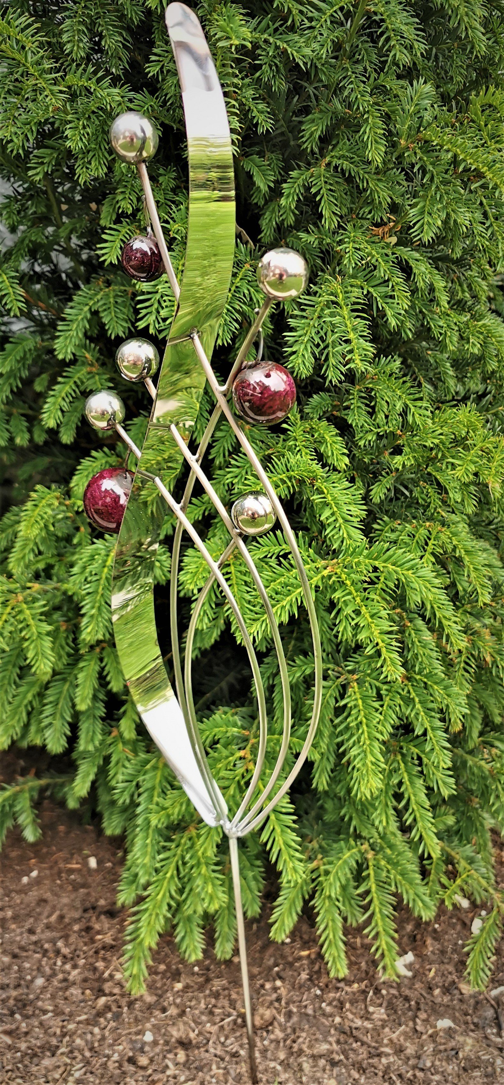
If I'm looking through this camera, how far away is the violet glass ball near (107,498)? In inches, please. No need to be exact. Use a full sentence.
Relative to the camera, the violet glass ball near (107,498) sits at a depth of 34 inches.

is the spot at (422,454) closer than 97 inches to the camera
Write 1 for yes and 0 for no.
1

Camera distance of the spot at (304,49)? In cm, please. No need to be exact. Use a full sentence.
From the viewpoint of this photo, the spot at (304,49) is 96 centimeters away.

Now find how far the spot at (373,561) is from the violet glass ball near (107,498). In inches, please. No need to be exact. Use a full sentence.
A string stretched from the violet glass ball near (107,498) to the spot at (373,561) would measure 14 inches.

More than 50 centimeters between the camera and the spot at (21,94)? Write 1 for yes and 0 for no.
1

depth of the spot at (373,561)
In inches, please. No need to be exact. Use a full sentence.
Seen from the camera, the spot at (373,561) lies at a depth of 42 inches.

